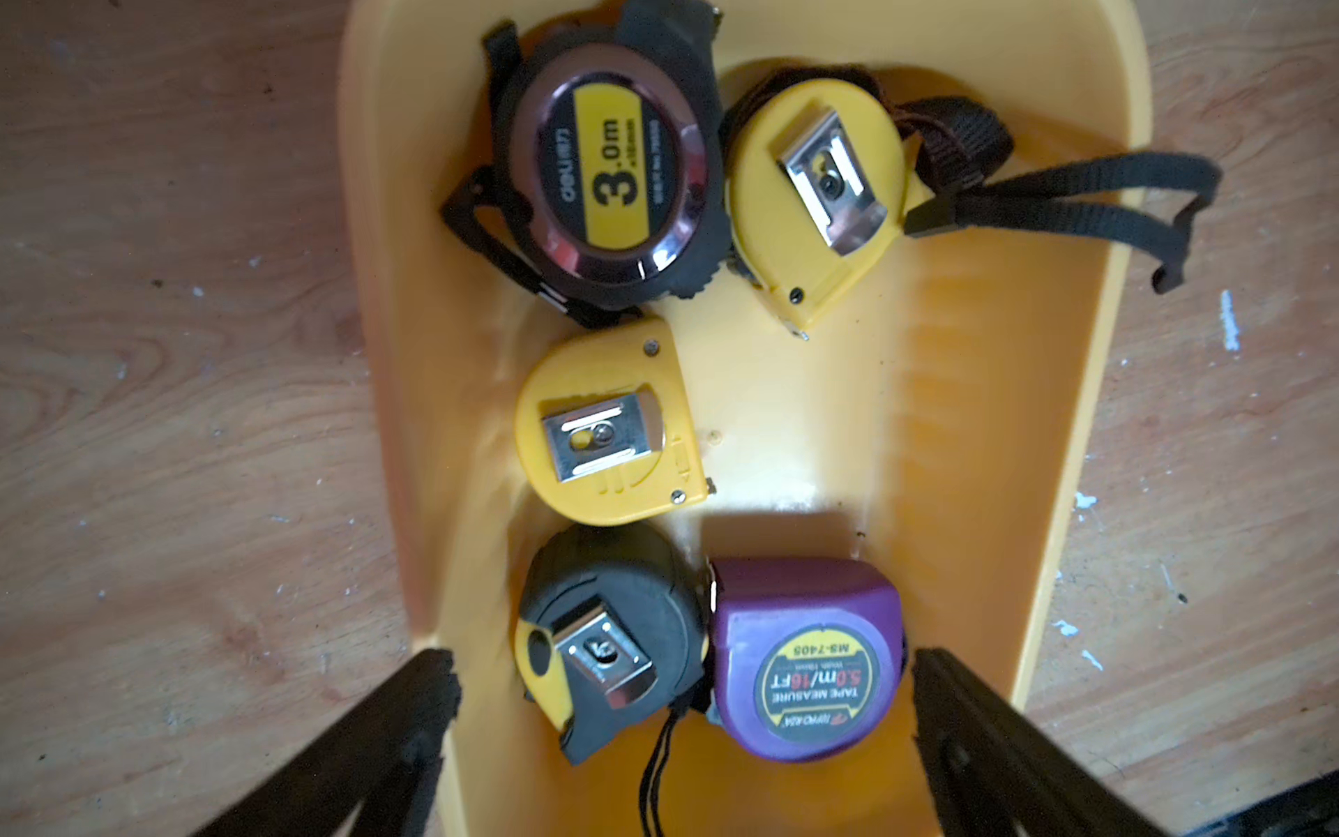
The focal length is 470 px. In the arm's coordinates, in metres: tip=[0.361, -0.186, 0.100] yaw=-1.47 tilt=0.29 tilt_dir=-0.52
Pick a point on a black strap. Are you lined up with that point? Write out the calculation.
Black strap: pixel (476, 193)
Spot straight below the gripper: (640, 526)
Offset right in the picture: about -0.040 m
Offset up in the picture: about 0.093 m
Picture right, in the arm's axes = (cos(yaw), sin(yaw)) = (cos(-1.47), sin(-1.47)) = (0.101, -0.995)
Picture up, in the arm's axes = (-sin(yaw), cos(yaw)) = (0.995, 0.101)
Move = offset right * picture right + offset up * picture up = -0.040 * (0.101, -0.995) + 0.093 * (0.995, 0.101) = (0.088, 0.049) m
Target = tip + move = (0.361, -0.186) + (0.088, 0.049) = (0.449, -0.137) m
Distance to move = sqrt(0.088^2 + 0.049^2) = 0.101 m
Lined up (within 0.02 m)? 0.101 >= 0.02, so no
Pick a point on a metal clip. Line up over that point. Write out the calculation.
Metal clip: pixel (820, 164)
Spot straight below the gripper: (640, 526)
Offset right in the picture: about 0.050 m
Offset up in the picture: about 0.103 m
Picture right, in the arm's axes = (cos(yaw), sin(yaw)) = (cos(-1.47), sin(-1.47)) = (0.101, -0.995)
Picture up, in the arm's axes = (-sin(yaw), cos(yaw)) = (0.995, 0.101)
Move = offset right * picture right + offset up * picture up = 0.050 * (0.101, -0.995) + 0.103 * (0.995, 0.101) = (0.108, -0.039) m
Target = tip + move = (0.361, -0.186) + (0.108, -0.039) = (0.469, -0.225) m
Distance to move = sqrt(0.108^2 + (-0.039)^2) = 0.115 m
Lined up before moving (within 0.02 m)? 0.115 >= 0.02, so no
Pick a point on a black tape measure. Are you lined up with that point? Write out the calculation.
Black tape measure: pixel (602, 178)
Spot straight below the gripper: (640, 526)
Offset right in the picture: about -0.009 m
Offset up in the picture: about 0.095 m
Picture right, in the arm's axes = (cos(yaw), sin(yaw)) = (cos(-1.47), sin(-1.47)) = (0.101, -0.995)
Picture up, in the arm's axes = (-sin(yaw), cos(yaw)) = (0.995, 0.101)
Move = offset right * picture right + offset up * picture up = -0.009 * (0.101, -0.995) + 0.095 * (0.995, 0.101) = (0.094, 0.019) m
Target = tip + move = (0.361, -0.186) + (0.094, 0.019) = (0.455, -0.167) m
Distance to move = sqrt(0.094^2 + 0.019^2) = 0.096 m
Lined up (within 0.02 m)? 0.096 >= 0.02, so no
